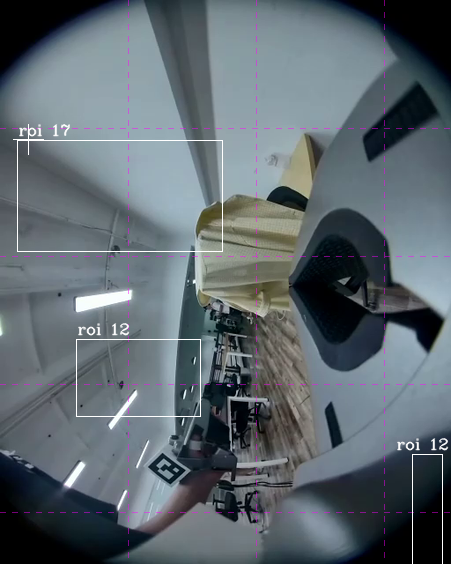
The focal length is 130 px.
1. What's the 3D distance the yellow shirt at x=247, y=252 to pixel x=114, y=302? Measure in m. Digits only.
2.49
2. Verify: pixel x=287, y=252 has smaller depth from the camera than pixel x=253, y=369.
yes
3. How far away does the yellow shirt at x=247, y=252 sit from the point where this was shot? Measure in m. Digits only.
0.34
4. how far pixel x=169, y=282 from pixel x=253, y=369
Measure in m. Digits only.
3.26
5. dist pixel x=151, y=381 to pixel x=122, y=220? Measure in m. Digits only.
4.76
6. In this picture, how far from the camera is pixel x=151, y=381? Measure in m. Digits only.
3.55
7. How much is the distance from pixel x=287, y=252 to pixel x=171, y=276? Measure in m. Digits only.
3.64
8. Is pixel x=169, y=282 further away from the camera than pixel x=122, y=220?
yes
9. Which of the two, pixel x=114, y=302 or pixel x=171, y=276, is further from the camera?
pixel x=171, y=276
